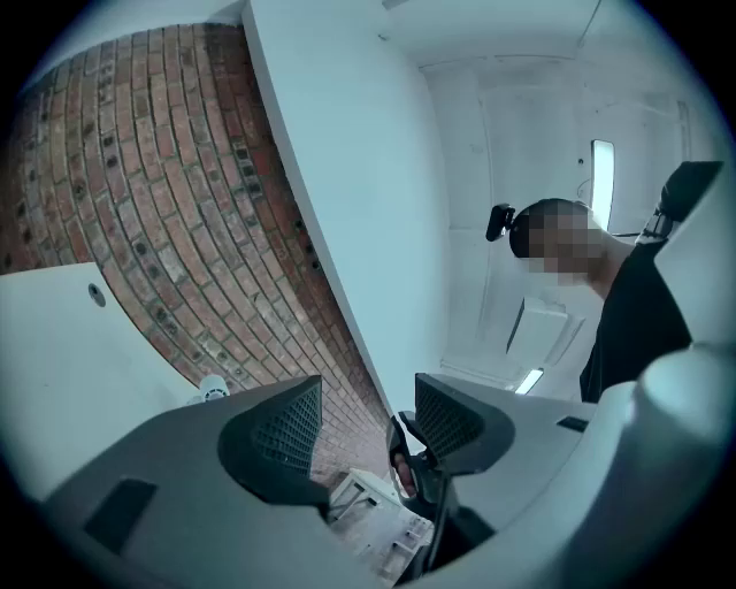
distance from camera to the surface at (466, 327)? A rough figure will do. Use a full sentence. Seen from the camera, the surface at (466, 327) lies at a depth of 246 cm.
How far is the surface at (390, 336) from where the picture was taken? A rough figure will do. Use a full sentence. The surface at (390, 336) sits 111 cm from the camera.
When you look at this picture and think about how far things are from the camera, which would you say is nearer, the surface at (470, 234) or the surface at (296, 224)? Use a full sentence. Looking at the surface at (470, 234) and the surface at (296, 224), the camera sits closer to the surface at (296, 224).
